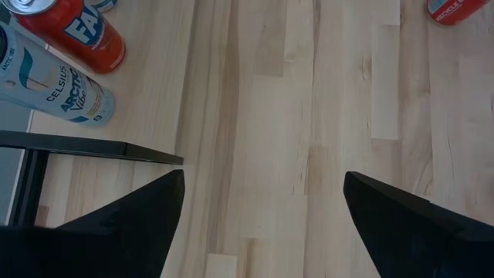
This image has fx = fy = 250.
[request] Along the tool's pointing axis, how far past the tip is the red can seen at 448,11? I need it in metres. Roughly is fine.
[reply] 0.32
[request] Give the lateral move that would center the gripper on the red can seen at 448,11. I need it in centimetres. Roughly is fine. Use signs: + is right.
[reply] 29
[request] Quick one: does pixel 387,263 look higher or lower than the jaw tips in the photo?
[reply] lower
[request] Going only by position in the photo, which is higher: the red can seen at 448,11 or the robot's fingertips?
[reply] the red can seen at 448,11
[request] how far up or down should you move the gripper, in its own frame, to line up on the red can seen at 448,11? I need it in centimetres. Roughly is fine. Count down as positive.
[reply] -11
